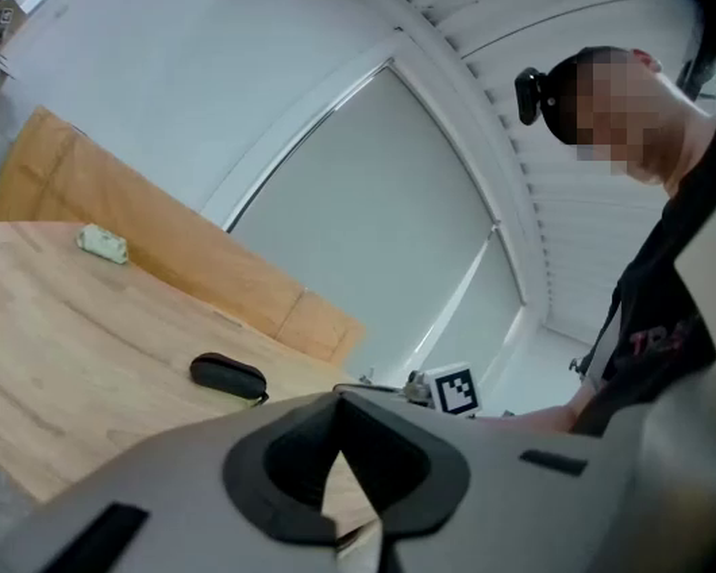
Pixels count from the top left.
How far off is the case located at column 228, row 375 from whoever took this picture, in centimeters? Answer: approx. 32.4 centimeters
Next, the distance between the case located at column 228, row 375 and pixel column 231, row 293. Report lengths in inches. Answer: approx. 17.8 inches
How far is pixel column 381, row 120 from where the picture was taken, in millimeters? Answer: approx. 1067 millimeters
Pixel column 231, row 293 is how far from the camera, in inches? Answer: approx. 26.9 inches
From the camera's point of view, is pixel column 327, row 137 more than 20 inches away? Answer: yes
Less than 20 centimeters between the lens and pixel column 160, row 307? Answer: no
